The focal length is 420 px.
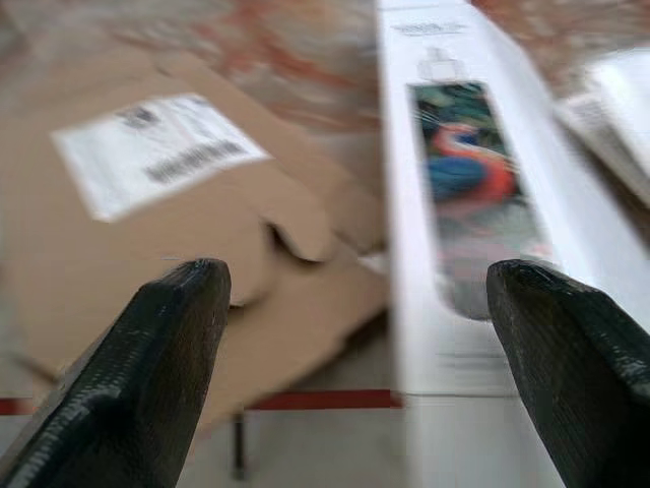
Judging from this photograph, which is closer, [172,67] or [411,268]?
[411,268]

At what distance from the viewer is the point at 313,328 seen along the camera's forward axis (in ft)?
0.488

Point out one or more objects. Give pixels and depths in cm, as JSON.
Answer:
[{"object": "cardboard", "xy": [153, 234], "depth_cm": 18.2}, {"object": "white box", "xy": [457, 183], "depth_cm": 15.2}]

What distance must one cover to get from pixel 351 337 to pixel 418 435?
0.057 m

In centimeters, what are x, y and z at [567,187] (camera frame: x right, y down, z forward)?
(9.0, -2.1, 15.5)

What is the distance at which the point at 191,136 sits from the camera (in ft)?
0.773

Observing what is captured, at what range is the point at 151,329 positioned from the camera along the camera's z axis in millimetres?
64

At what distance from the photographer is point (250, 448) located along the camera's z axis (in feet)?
0.434

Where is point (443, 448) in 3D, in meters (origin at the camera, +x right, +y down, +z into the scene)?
(0.026, 0.047, 0.095)

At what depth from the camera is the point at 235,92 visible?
0.286m

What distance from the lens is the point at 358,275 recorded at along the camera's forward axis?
16.6 centimetres

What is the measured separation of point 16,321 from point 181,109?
156mm

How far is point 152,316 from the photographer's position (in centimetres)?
6.7

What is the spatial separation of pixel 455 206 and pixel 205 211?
4.33 inches

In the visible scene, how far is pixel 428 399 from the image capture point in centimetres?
10.3

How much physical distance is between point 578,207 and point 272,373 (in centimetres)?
12.4

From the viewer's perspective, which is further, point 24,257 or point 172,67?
point 172,67

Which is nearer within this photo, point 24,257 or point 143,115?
point 24,257
